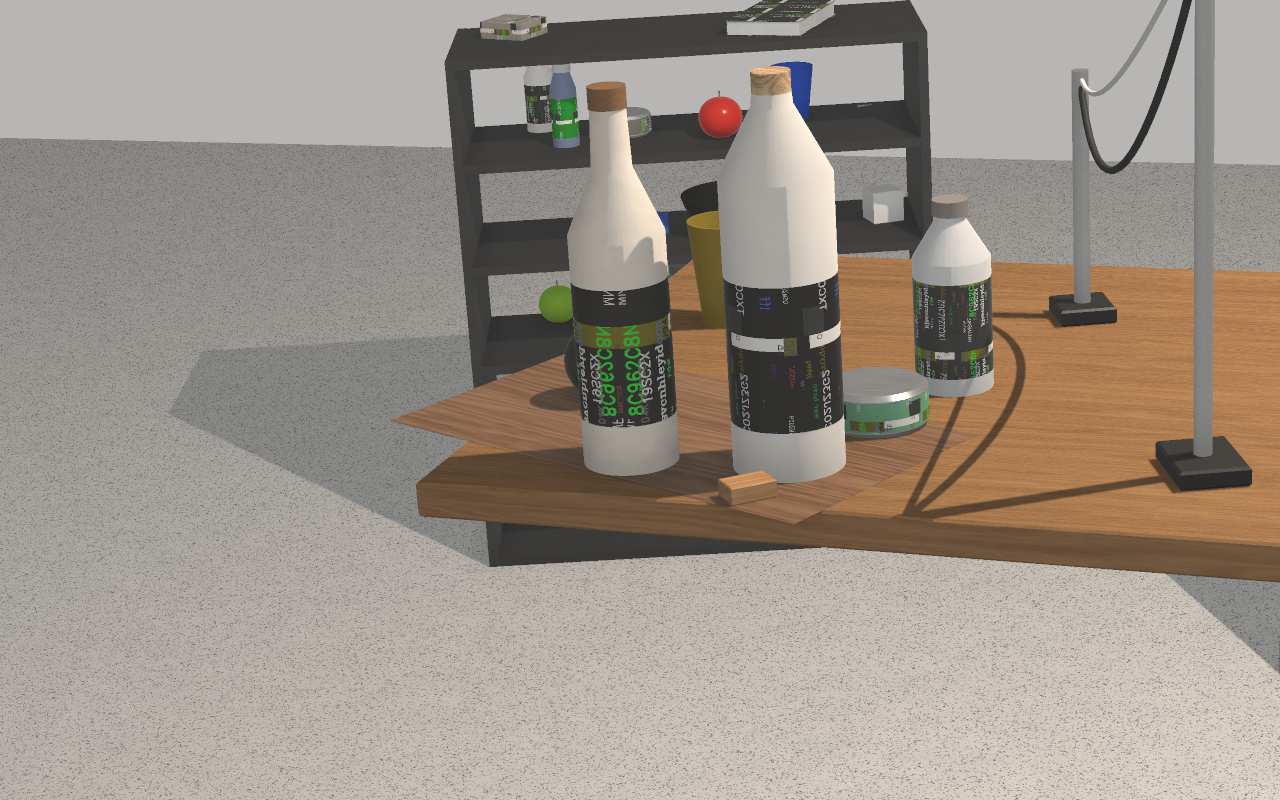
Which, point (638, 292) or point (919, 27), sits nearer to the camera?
point (638, 292)

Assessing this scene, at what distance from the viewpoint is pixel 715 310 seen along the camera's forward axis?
2.366 meters

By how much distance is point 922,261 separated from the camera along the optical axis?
2.122 metres

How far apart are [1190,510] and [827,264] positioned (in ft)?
1.059

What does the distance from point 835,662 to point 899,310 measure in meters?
1.484

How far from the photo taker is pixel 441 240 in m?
6.274

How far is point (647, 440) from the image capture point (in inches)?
79.04

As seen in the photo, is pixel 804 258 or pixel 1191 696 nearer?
pixel 804 258

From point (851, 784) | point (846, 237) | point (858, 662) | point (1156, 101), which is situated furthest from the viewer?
point (846, 237)

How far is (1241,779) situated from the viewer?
3368 mm

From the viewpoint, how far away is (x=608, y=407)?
1.999 m

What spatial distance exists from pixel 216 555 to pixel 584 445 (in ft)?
8.011

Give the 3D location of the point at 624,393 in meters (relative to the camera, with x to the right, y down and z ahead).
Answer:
(-0.012, -0.005, 1.992)

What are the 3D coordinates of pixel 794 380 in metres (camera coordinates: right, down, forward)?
(0.117, -0.015, 1.950)

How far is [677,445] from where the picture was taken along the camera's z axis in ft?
6.683

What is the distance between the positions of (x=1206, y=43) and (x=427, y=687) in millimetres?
2207

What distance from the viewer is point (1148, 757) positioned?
135.60 inches
